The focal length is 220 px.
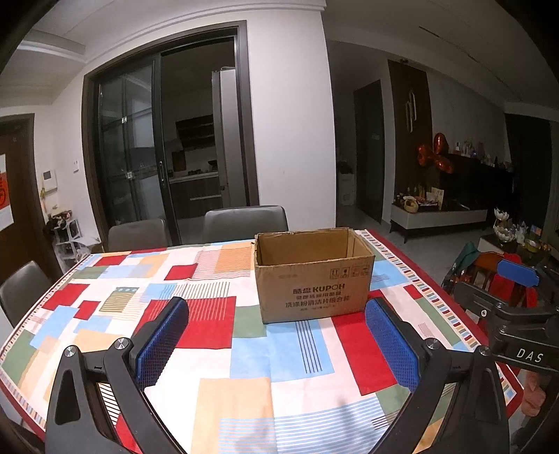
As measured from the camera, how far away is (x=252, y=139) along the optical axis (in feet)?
4.600

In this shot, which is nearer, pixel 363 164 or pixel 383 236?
pixel 383 236

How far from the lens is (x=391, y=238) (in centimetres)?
242.8

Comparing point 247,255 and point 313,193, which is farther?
point 313,193

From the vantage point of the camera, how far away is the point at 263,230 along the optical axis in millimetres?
915

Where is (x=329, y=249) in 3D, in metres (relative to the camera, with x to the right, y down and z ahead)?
(0.133, 0.031, 0.531)

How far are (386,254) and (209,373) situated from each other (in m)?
0.639

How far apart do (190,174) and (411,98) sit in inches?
140.69

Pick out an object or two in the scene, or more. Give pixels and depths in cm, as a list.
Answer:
- patchwork cloth (210, 349): 37.4 cm
- open brown cardboard box (311, 279): 39.2 cm

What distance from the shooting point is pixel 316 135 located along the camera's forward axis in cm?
142.1

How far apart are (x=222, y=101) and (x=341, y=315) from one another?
171.8cm

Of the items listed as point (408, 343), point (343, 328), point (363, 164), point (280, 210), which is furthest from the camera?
point (363, 164)

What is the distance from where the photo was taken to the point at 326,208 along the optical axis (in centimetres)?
165.3

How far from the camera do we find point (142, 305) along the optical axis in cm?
49.5

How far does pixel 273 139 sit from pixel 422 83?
243.2 centimetres

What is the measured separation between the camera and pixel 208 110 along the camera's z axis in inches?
118.00

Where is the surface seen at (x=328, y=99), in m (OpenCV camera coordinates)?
(0.381, -1.015, 1.310)

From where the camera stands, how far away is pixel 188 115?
299.3 centimetres
